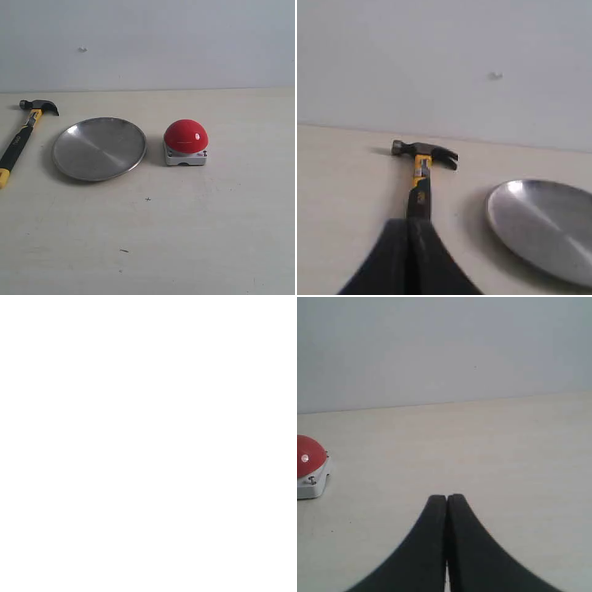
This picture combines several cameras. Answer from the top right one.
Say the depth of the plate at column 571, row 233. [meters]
0.504m.
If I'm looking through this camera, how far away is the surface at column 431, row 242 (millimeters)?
100mm.
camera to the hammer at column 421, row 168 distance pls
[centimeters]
55.7cm.
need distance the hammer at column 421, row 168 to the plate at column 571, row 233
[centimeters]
21.1cm.
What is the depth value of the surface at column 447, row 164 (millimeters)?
620mm.
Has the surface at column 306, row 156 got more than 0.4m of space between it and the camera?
Yep.
